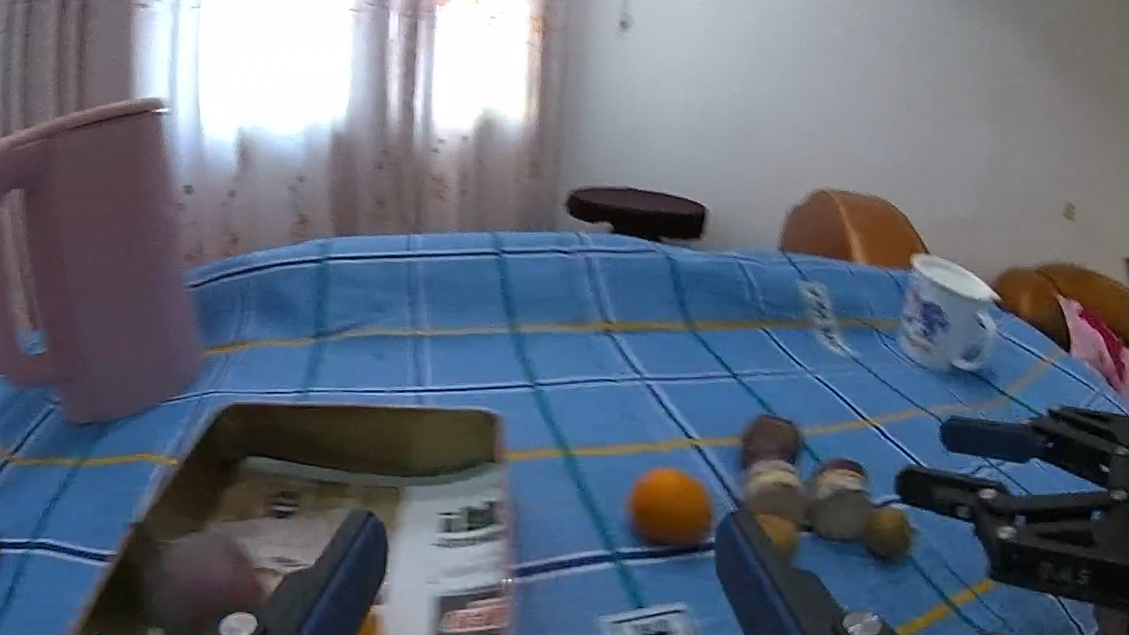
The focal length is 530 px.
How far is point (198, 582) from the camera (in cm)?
13.8
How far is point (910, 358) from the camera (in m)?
0.46
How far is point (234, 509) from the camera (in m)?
0.22
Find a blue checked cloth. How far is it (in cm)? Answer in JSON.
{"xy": [618, 356], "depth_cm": 40.0}
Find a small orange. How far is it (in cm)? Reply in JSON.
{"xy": [671, 508], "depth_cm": 22.7}
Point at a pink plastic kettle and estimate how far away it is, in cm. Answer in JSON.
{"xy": [120, 330], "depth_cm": 26.9}
